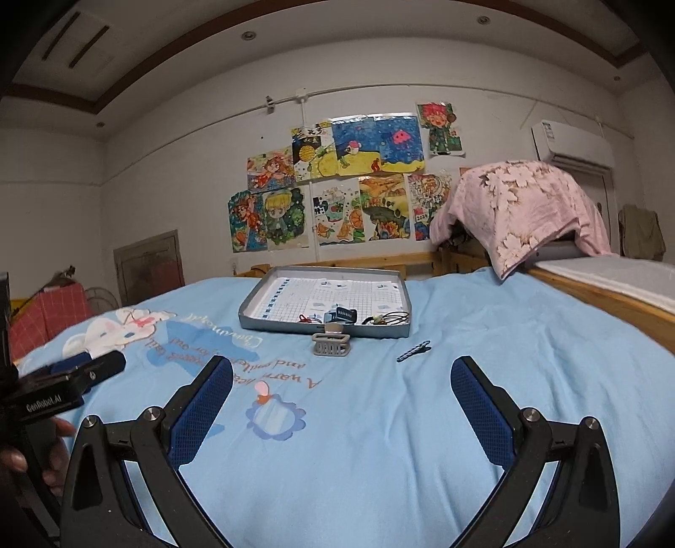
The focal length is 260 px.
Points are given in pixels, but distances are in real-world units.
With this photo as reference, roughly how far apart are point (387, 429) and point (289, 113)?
1685 millimetres

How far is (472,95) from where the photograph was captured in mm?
1161

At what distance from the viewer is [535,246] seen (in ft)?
1.720

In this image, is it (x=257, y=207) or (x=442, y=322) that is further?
(x=257, y=207)

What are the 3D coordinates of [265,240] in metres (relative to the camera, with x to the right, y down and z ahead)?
(-0.446, -0.264, 1.512)

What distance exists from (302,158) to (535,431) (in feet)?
5.170

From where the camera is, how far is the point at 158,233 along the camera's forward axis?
1.623m

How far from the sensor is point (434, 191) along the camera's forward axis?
1.331m

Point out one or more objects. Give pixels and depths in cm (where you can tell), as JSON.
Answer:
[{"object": "wooden headboard", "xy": [373, 261]}, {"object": "pink floral blanket", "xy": [519, 207], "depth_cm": 56.6}]

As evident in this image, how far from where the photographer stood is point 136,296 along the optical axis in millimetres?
1784

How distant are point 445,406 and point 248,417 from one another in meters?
0.207

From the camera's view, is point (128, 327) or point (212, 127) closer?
point (128, 327)

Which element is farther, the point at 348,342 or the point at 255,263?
the point at 255,263

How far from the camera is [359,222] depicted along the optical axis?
4.660ft

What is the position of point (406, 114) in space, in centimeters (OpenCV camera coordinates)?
(39.1, -100.7, 125.9)

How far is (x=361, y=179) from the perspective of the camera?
54.06 inches

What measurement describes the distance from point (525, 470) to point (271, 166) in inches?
64.72

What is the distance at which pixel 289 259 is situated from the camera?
151.3cm
